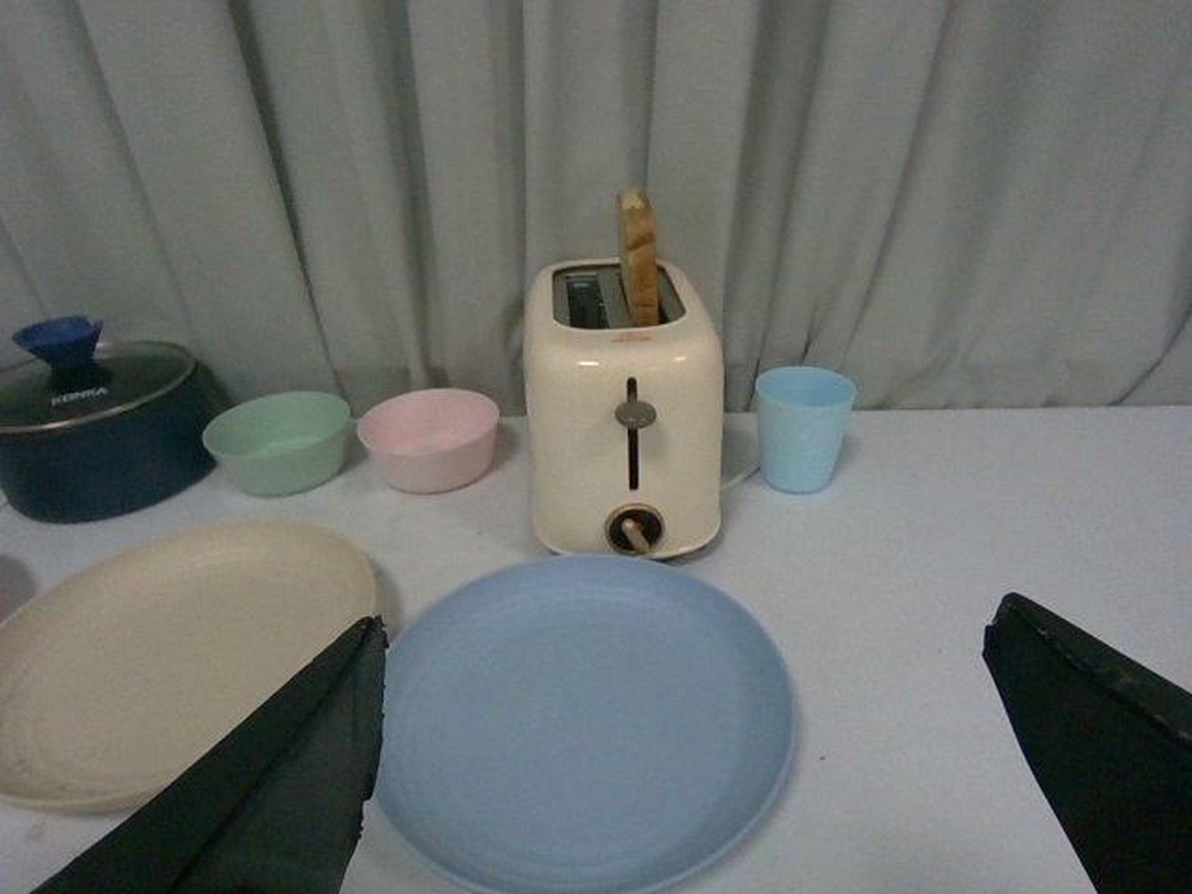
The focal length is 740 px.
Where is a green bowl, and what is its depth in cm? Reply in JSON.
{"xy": [267, 429], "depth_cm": 67.7}
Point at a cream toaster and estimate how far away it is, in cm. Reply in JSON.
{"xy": [623, 395], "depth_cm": 44.9}
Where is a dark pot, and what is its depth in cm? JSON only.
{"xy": [101, 429], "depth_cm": 56.4}
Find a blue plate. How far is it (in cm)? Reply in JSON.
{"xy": [589, 708], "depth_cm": 41.2}
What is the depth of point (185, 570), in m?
0.526
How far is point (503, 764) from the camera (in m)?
0.381
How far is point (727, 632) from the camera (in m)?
0.444
